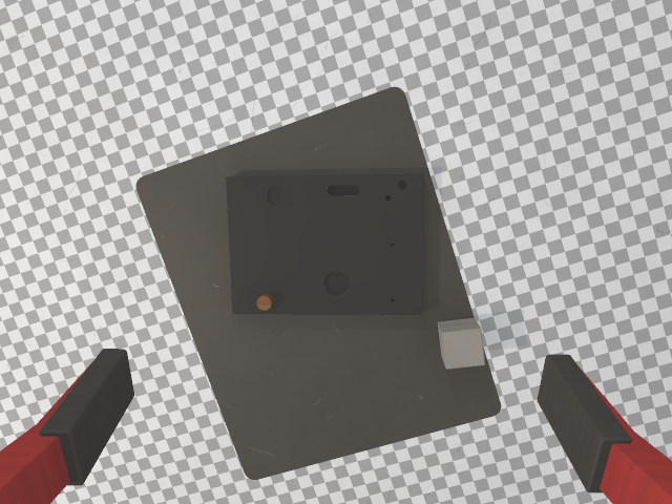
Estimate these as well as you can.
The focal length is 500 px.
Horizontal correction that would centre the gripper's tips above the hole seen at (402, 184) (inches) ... 2.2
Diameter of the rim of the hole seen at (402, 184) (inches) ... 0.3
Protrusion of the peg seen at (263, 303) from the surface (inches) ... 0.4
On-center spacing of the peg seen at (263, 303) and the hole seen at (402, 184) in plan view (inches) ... 6.4
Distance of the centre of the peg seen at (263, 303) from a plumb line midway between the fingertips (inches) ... 4.3
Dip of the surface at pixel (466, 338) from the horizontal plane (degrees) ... 0
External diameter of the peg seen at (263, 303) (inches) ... 0.5
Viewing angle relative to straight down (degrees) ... 10
